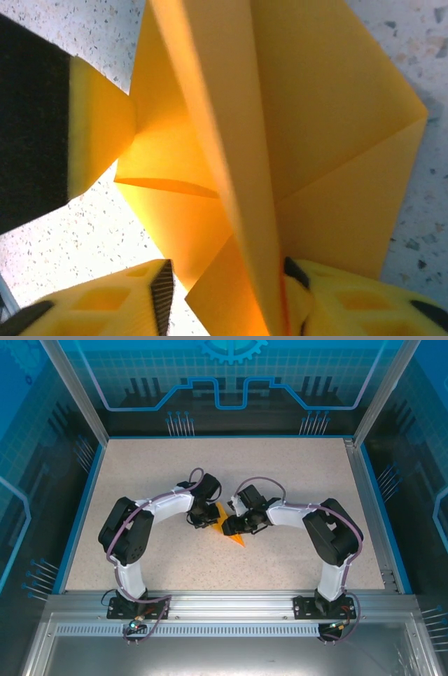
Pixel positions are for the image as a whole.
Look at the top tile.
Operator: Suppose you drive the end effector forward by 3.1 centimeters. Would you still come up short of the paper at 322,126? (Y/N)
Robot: N
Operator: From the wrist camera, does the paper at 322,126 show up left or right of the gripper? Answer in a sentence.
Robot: With respect to the fingers, the paper at 322,126 is located on the right.
